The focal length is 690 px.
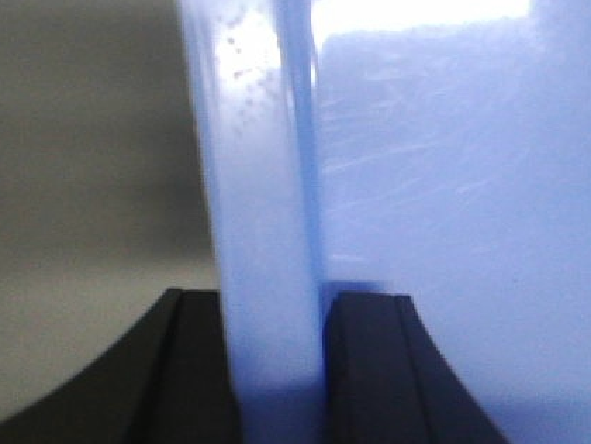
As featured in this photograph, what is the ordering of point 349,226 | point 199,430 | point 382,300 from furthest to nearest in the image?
point 349,226
point 382,300
point 199,430

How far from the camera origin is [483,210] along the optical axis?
0.454ft

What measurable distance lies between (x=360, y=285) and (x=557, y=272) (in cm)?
3.9

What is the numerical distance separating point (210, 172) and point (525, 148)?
73mm

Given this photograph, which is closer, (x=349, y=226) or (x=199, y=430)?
(x=199, y=430)

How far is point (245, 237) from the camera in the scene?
0.09 m

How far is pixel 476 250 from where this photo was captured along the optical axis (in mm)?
140

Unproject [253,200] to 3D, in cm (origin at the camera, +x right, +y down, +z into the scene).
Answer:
(-0.5, -0.3, 9.0)

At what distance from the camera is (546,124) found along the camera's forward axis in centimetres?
13.5

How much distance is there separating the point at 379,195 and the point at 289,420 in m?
0.06

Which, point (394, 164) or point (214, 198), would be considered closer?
point (214, 198)

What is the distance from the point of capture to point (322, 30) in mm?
129

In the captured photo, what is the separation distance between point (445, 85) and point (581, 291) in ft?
0.17

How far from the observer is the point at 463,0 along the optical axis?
12.8 cm

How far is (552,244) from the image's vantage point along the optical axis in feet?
0.46

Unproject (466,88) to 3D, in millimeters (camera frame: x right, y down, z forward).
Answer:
(32, -25, 133)

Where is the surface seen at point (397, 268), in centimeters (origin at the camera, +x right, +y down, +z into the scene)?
(2.1, 0.9, 14.2)

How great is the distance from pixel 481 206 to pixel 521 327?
0.090 ft

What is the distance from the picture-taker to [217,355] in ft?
0.32

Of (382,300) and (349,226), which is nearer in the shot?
(382,300)

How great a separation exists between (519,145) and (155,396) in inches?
3.39

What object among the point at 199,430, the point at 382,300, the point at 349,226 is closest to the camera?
the point at 199,430

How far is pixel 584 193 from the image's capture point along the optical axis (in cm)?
13.9
